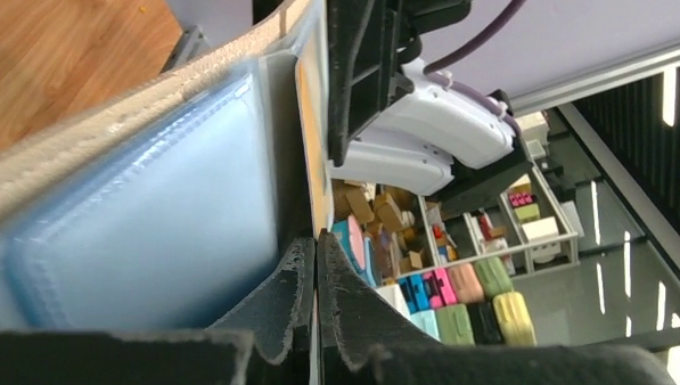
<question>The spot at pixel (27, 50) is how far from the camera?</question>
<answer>Maybe 363 millimeters.</answer>
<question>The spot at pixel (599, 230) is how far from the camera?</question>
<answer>Maybe 4676 millimeters.</answer>
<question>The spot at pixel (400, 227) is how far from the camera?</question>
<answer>Maybe 4553 millimeters.</answer>
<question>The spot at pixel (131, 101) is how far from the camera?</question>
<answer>Maybe 85 millimeters.</answer>
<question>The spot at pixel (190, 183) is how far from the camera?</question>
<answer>Maybe 92 millimeters.</answer>
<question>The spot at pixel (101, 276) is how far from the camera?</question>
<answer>Maybe 77 millimeters.</answer>
